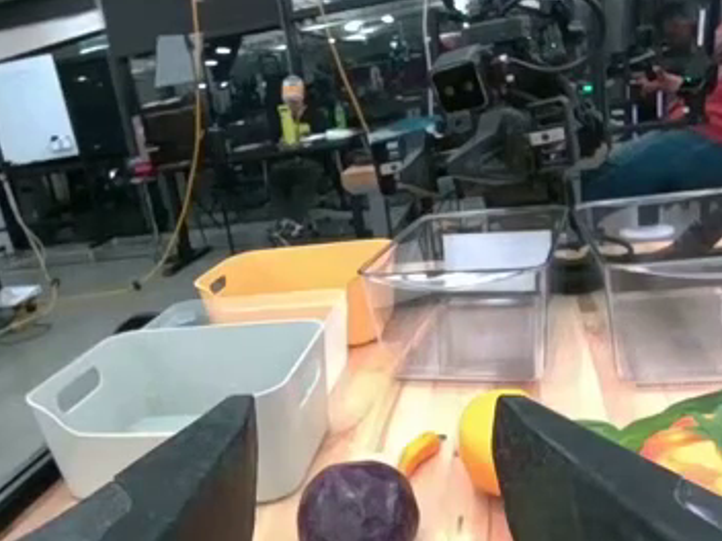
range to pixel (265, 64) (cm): 446.9
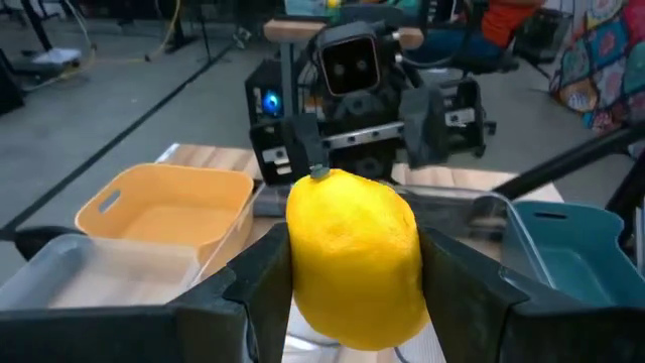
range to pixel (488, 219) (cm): 45.2
